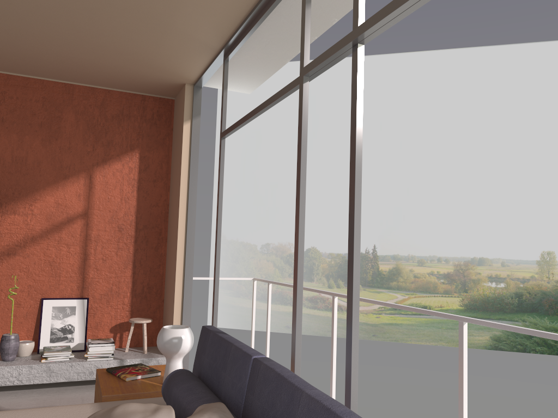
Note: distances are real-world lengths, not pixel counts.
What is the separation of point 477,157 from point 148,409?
2061cm

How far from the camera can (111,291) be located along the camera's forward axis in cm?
531

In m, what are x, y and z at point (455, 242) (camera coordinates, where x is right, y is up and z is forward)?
(7.37, -1.40, 20.21)

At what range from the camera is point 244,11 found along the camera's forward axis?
11.8ft

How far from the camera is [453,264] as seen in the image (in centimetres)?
2017

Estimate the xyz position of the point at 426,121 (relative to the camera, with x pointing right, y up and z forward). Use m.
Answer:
(6.43, 3.80, 20.99)

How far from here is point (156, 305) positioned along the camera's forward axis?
5494 millimetres

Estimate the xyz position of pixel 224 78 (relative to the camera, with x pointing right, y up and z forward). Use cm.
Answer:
(-49, 117, 433)

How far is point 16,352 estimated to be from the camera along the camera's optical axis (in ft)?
15.1

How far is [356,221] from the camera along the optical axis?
86.1 inches

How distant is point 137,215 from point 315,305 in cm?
1699

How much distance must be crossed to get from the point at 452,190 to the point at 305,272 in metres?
7.26

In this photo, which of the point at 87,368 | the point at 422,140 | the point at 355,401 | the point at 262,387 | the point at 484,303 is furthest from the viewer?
the point at 422,140

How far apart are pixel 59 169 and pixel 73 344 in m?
1.85

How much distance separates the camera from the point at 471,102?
2055 centimetres

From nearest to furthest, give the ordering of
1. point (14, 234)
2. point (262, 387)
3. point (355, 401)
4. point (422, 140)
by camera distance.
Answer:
1. point (262, 387)
2. point (355, 401)
3. point (14, 234)
4. point (422, 140)

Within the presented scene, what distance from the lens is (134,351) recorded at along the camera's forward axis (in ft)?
16.9

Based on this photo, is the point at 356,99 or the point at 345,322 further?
the point at 345,322

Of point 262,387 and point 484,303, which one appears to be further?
point 484,303

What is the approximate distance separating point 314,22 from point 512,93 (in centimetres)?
1922

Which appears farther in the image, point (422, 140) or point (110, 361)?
point (422, 140)

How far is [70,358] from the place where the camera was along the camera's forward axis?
473cm

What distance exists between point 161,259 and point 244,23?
9.63 ft
